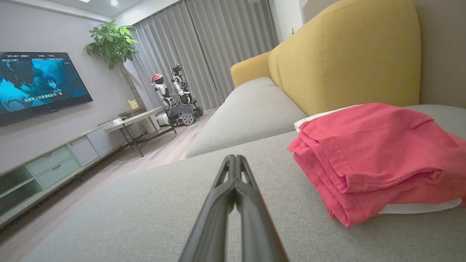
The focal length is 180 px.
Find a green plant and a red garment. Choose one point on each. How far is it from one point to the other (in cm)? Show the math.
Green plant: pixel (112, 47), depth ≈ 287.3 cm
Red garment: pixel (379, 158), depth ≈ 19.8 cm
Gap across the image ≈ 269.2 cm
Depth gap = 287.3 − 19.8 = 267.5 cm
Distance = √(gap across the image² + depth gap²) = √(269.2² + 267.5²) = 379.5 cm
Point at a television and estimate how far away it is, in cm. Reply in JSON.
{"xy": [42, 88], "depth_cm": 201.6}
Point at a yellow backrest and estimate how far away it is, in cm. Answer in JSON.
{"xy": [347, 60], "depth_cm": 53.6}
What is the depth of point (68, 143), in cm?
191.2
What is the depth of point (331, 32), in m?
0.527
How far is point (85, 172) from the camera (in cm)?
240.4
